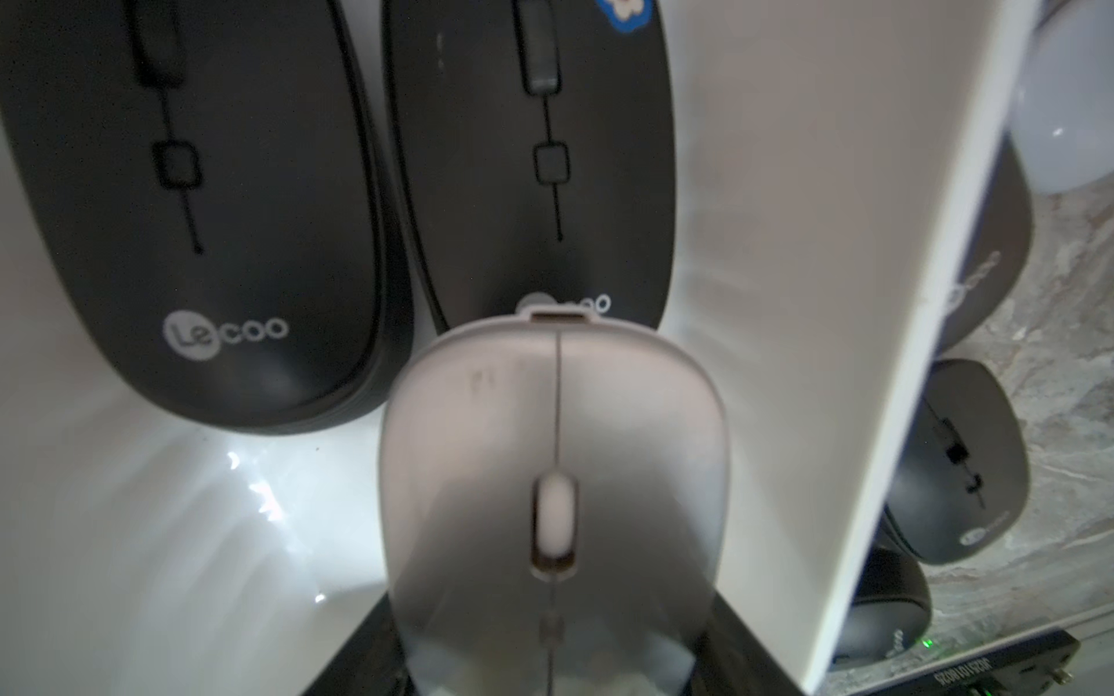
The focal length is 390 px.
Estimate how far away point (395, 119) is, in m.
0.072
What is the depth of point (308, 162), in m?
0.072
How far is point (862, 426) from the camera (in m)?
0.067
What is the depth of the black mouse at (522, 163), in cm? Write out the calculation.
Real span: about 5.4 cm
Edge pixels: (398, 165), (674, 162)
Span in the image = sqrt((674 - 398)^2 + (165 - 162)^2) = 276 px
Depth = focal length * real span / span in the image = 390 * 5.4 / 276 = 7.6 cm
